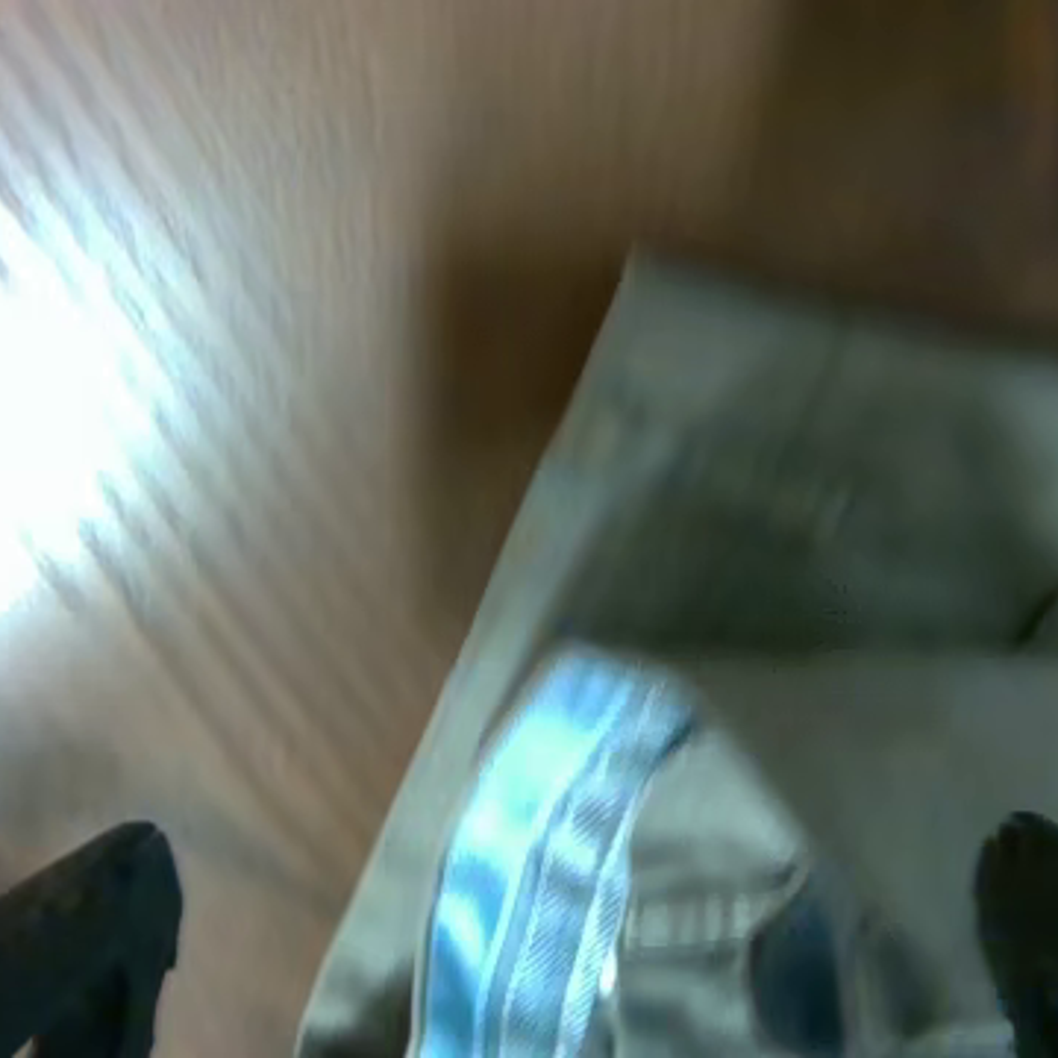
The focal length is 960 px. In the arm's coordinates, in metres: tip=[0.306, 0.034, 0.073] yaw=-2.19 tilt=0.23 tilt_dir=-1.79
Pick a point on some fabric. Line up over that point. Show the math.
Fabric: pixel (1006, 583)
Where the gripper would land: (475, 552)
Gap right in the image ≈ 0.110 m
Gap up in the image ≈ -0.015 m
Image right, in the arm's axes = (cos(yaw), sin(yaw)) = (cos(-2.19), sin(-2.19)) = (-0.580, -0.814)
Image up, in the arm's axes = (-sin(yaw), cos(yaw)) = (0.814, -0.580)
Move = gap right × image right + gap up × image up = 0.110 × (-0.580, -0.814) + (-0.015) × (0.814, -0.580) = (-0.076, -0.081) m
Target = tip + move = (0.306, 0.034) + (-0.076, -0.081) = (0.230, -0.047) m
Distance to move = √((-0.076)² + (-0.081)²) = 0.111 m
Already lined up (within 0.02 m)? 0.111 ≥ 0.02, so no
